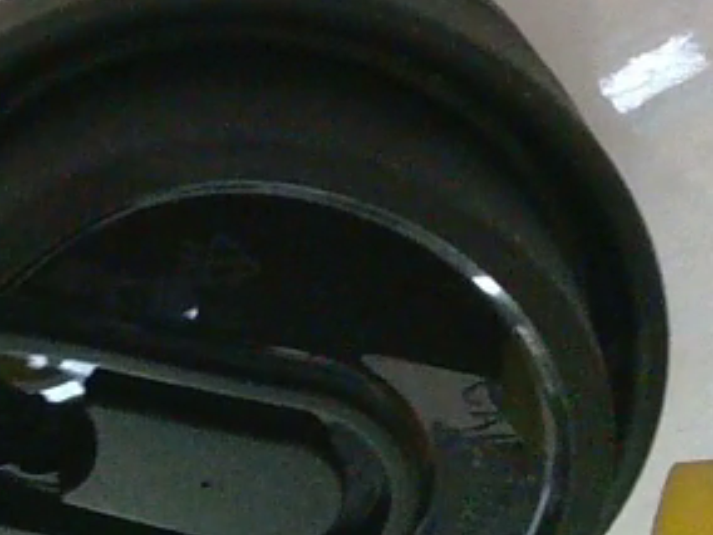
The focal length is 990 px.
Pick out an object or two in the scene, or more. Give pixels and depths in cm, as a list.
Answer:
- takeout coffee (234, 317): 8.6 cm

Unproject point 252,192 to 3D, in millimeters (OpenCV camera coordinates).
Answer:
(-9, -6, 82)

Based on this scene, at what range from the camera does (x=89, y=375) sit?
0.087 meters

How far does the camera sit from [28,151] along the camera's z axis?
0.085 m

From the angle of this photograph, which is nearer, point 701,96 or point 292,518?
point 292,518

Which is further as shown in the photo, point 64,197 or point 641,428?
point 641,428

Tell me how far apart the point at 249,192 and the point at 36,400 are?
27mm

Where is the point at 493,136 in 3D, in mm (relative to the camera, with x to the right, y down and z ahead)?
(13, -12, 95)

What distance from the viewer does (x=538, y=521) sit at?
0.101 m

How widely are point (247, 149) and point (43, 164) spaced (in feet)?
0.059

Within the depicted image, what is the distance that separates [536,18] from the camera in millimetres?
119

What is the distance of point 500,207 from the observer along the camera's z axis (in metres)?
0.089

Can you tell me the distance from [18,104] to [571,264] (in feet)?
0.181

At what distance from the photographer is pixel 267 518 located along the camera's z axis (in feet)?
0.315

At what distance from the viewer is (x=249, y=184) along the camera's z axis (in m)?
0.081

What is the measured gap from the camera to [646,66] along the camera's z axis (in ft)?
0.404
